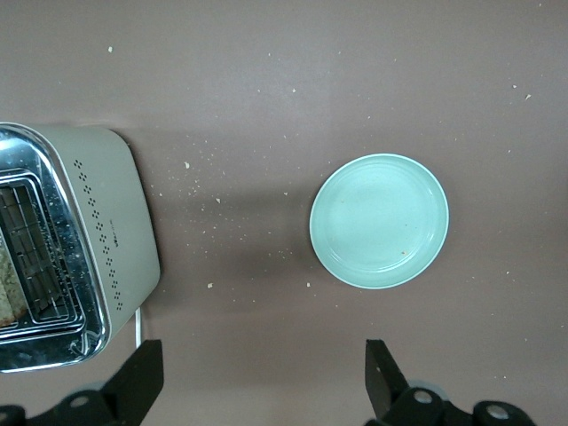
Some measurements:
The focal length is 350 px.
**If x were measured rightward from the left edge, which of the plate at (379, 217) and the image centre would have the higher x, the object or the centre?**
the object

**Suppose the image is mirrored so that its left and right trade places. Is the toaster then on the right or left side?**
right

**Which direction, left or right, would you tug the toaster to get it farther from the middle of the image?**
left

